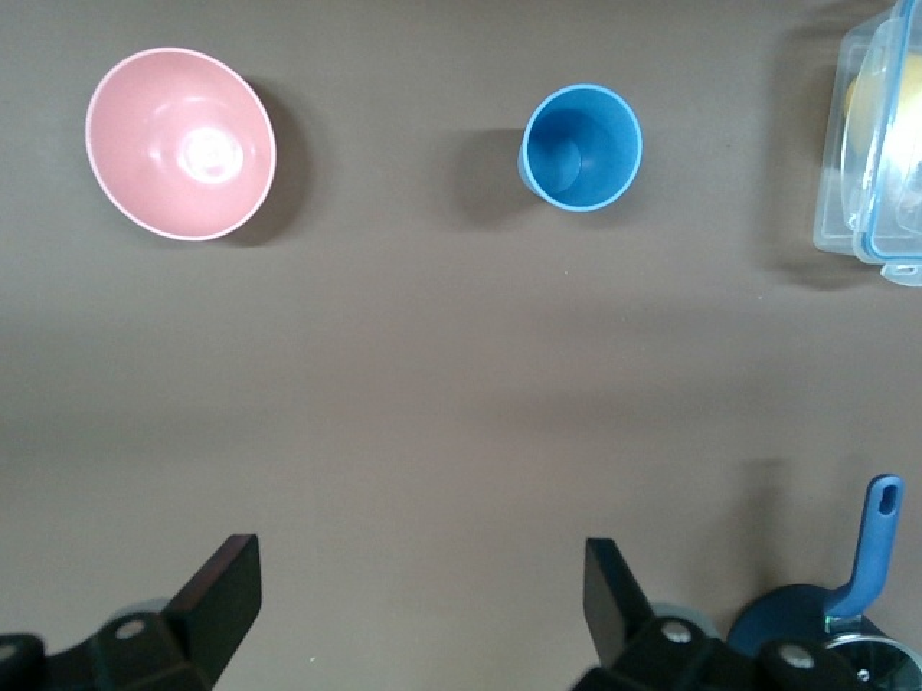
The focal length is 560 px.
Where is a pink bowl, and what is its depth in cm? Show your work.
Pixel: (180, 143)
Edge pixels: (117, 206), (242, 81)
Size in pixels = √((242 − 117)² + (206 − 81)²) = 177 px
Physical size ≈ 13.7 cm
Depth = focal length × physical size / size in pixels = 560 × 13.7 / 177 = 43.3 cm
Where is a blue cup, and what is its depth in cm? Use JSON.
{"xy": [581, 150], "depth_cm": 47.5}
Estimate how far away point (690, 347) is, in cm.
53.4
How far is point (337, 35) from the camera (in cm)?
44.9
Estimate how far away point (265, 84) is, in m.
0.45
